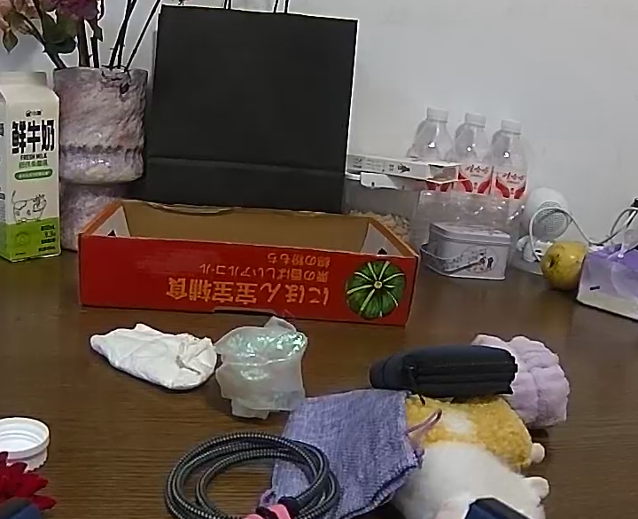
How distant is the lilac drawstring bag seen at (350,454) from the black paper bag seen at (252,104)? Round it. 0.57 m
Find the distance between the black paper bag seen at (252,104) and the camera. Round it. 0.83 m
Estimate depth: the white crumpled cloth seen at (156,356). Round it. 0.48 m
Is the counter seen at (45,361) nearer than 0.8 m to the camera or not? yes
